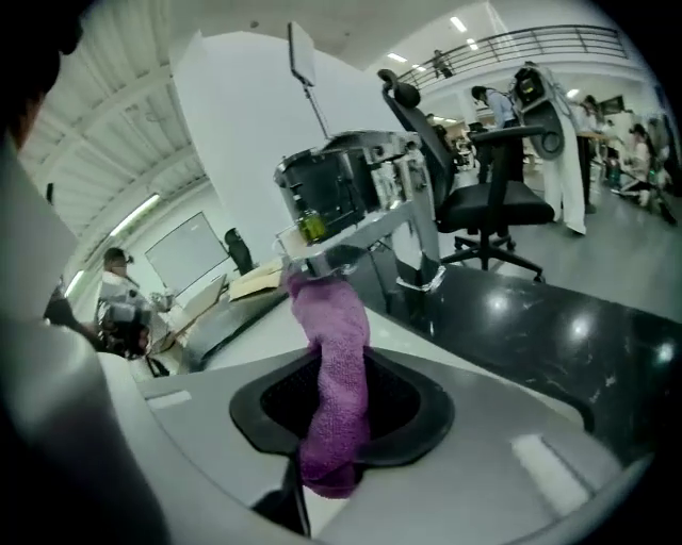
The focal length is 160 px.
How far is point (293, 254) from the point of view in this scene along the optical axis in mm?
431

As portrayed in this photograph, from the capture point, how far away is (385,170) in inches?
5.43

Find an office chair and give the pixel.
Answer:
[496, 205]

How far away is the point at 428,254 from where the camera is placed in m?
0.170

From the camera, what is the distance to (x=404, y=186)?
0.137m

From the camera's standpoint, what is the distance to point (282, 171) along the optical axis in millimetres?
976

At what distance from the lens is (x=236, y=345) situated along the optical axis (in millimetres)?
253

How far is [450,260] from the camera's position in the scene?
0.854 meters

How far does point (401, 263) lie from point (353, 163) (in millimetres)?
1711

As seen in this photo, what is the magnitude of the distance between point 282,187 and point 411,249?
119.4 cm

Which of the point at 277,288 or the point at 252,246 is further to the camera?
the point at 252,246

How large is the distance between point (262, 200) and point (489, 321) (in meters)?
0.984

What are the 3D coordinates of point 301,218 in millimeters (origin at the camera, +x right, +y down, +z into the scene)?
(-95, -113, 340)

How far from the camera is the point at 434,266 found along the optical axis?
182mm

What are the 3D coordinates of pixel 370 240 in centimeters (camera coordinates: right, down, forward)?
(1.9, -2.2, 11.6)

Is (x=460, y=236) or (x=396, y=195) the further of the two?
(x=460, y=236)

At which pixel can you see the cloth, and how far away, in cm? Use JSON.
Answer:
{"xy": [333, 373], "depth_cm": 8.0}

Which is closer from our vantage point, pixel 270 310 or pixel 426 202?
pixel 426 202

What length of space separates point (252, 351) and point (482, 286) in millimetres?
339
